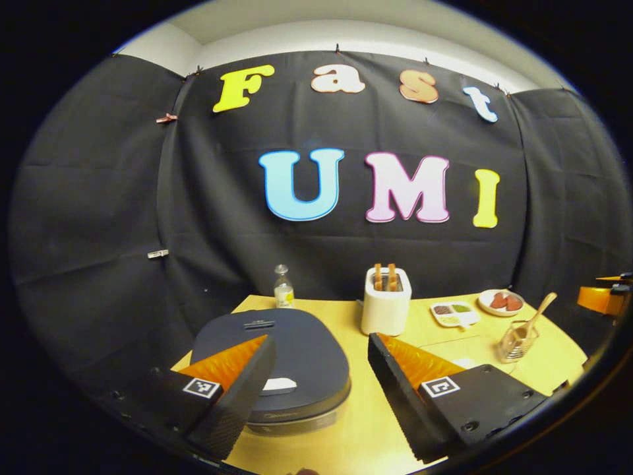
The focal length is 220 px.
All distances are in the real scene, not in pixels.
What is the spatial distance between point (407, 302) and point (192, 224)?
0.86m

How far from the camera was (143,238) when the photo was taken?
0.66 meters

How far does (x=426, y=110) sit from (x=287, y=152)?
640 mm

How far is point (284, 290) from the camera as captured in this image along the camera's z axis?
66.8cm

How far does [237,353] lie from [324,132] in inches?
32.98

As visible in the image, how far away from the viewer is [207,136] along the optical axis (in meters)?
0.76

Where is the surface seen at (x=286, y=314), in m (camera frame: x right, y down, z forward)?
(-0.058, 0.167, 0.378)

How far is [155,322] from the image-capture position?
2.108ft

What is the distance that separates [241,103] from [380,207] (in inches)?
32.21

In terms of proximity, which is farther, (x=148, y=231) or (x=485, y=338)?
(x=148, y=231)

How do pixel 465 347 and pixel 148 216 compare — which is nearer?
pixel 465 347

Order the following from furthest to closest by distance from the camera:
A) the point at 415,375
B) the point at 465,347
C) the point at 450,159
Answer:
1. the point at 450,159
2. the point at 465,347
3. the point at 415,375

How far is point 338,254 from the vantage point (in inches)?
30.24

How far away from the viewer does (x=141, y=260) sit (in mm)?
640

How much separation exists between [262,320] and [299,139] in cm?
72.4

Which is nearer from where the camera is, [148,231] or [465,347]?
[465,347]

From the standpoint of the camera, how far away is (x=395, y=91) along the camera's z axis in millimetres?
669

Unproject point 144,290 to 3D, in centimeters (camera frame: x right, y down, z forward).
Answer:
(-71.9, 24.3, 63.0)

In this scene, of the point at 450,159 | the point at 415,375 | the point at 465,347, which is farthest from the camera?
the point at 450,159

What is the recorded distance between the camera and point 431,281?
2.439 feet

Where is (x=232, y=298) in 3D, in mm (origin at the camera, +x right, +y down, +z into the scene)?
(-361, 293, 816)

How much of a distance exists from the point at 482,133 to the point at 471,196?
37.8 cm

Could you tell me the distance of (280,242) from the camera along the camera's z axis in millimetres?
778
